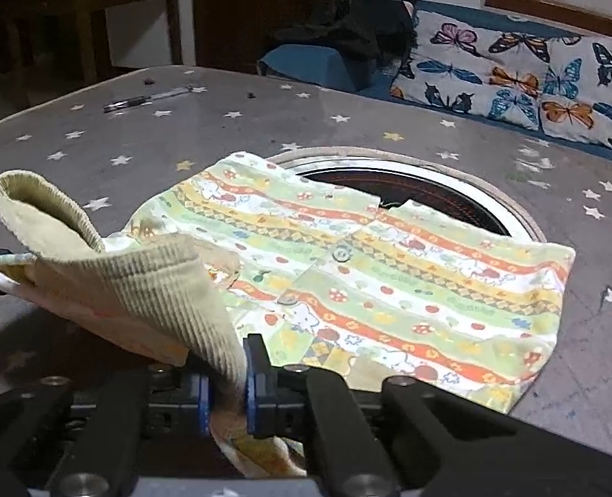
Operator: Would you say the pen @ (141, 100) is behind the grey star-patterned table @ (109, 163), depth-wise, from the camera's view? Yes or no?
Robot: Yes
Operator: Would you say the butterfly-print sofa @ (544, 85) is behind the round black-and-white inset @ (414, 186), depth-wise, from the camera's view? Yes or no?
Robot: Yes
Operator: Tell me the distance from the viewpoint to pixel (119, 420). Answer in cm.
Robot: 7.4
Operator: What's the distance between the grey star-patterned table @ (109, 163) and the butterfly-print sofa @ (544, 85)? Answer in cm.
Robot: 174.7
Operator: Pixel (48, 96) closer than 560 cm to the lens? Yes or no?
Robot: Yes
